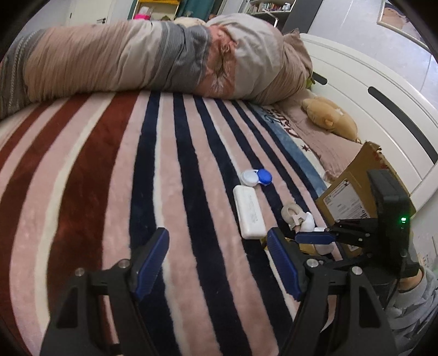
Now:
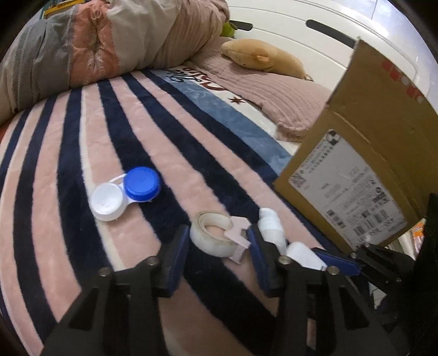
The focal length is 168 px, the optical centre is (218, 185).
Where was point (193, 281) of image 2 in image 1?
[278, 220]
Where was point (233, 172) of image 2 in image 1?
[298, 188]
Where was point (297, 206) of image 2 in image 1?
[324, 214]
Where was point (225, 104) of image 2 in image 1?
[298, 149]
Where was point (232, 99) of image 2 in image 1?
[303, 146]
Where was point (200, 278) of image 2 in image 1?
[281, 220]
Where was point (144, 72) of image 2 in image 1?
[246, 104]
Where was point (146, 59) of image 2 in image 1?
[250, 95]
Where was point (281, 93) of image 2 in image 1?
[334, 151]
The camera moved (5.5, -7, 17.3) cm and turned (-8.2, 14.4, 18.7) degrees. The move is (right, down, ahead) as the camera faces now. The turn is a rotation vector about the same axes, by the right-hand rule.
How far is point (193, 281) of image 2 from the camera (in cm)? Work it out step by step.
Same point in image 1: (278, 220)
Lens distortion: too large to triangulate
Depth by eye ≈ 10.0 cm
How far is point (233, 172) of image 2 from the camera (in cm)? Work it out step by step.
Same point in image 1: (298, 188)
Lens distortion: too large to triangulate
Depth by eye ≈ 18.1 cm
